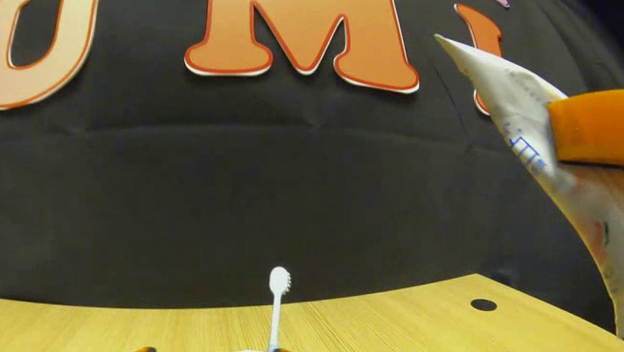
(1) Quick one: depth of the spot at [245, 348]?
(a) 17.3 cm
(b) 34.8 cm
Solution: (b)
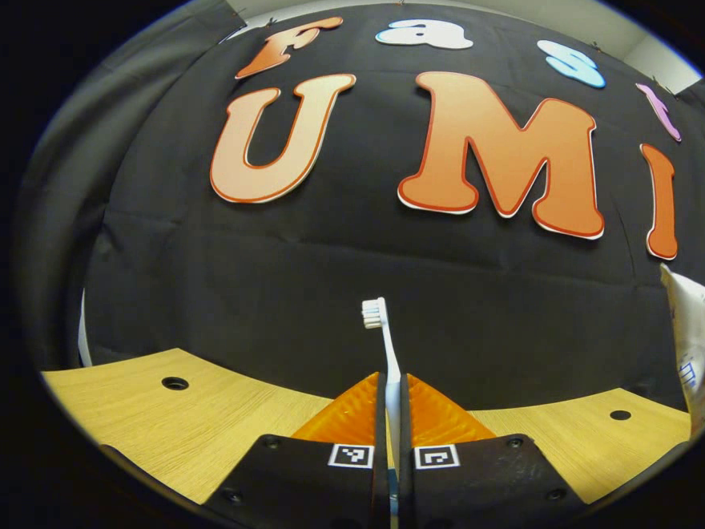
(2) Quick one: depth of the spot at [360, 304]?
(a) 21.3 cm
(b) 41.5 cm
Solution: (b)
